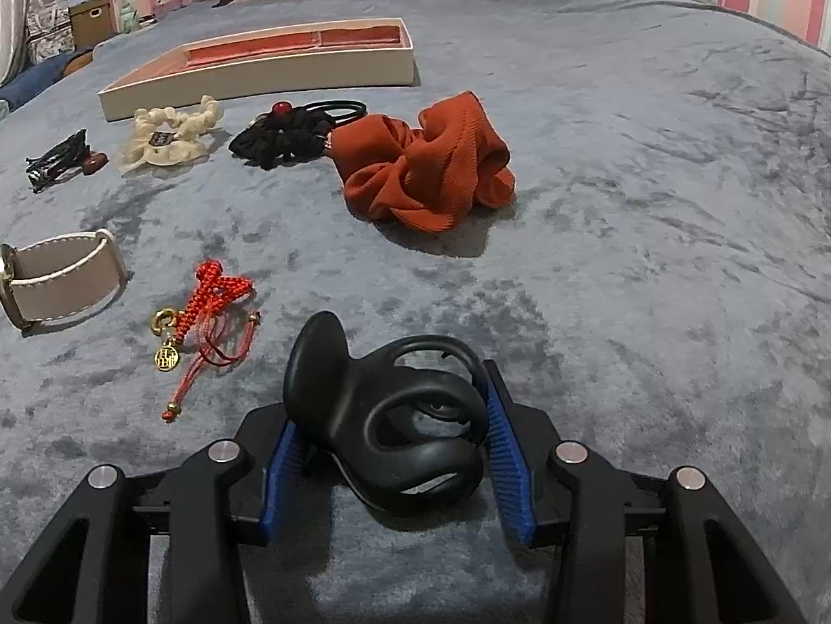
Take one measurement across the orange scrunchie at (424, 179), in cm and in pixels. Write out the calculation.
Physical span ≈ 7.7 cm
Opposite edges: (344, 187), (507, 149)
Apparent span = √((507 - 344)² + (187 - 149)²) = 167 px
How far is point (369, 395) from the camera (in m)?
0.091
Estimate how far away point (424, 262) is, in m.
0.176
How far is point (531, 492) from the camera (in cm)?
6.5
